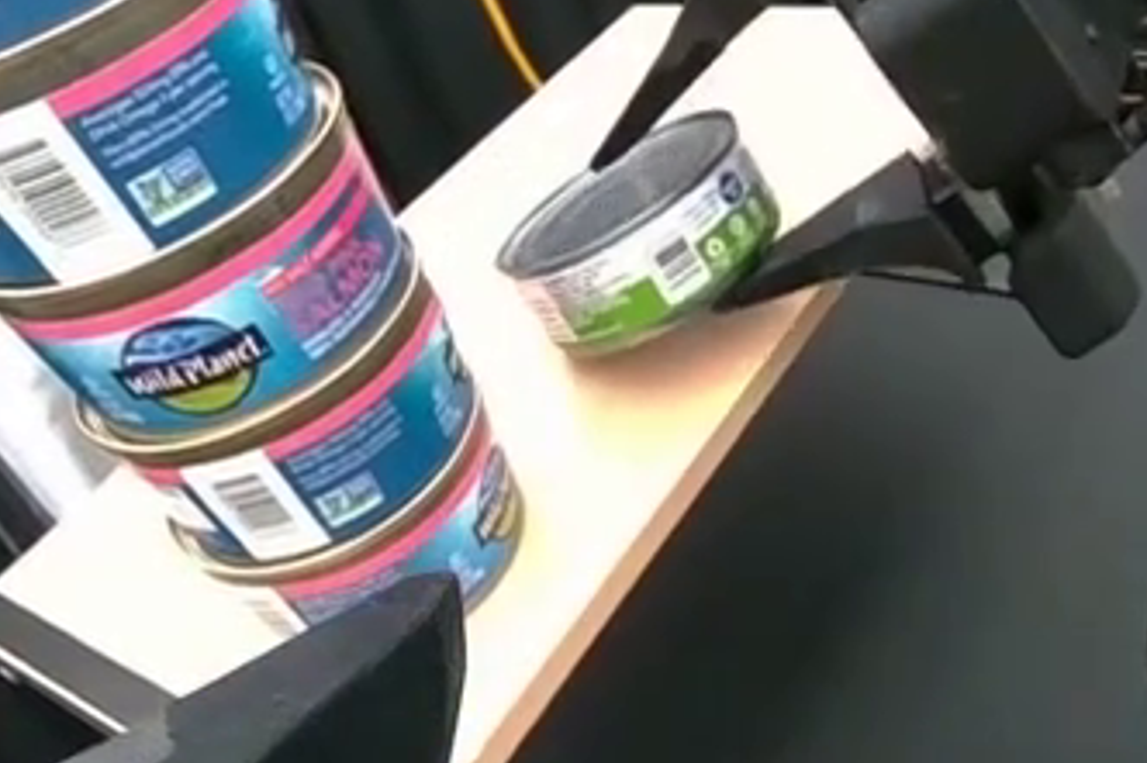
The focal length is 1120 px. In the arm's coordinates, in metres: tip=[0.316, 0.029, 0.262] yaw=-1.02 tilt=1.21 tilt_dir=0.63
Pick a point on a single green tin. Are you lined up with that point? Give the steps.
Single green tin: pixel (640, 236)
Spot straight below the gripper: below the image
Gap right in the image ≈ -0.039 m
Gap up in the image ≈ 0.204 m
Image right, in the arm's axes = (cos(yaw), sin(yaw)) = (cos(-1.02), sin(-1.02)) = (0.523, -0.852)
Image up, in the arm's axes = (-sin(yaw), cos(yaw)) = (0.852, 0.523)
Move = gap right × image right + gap up × image up = -0.039 × (0.523, -0.852) + 0.204 × (0.852, 0.523) = (0.153, 0.140) m
Goal = tip + move = (0.316, 0.029) + (0.153, 0.140) = (0.469, 0.169) m
Distance to move = √(0.153² + 0.140²) = 0.207 m
Lined up (within 0.02 m)? 0.207 ≥ 0.02, so no
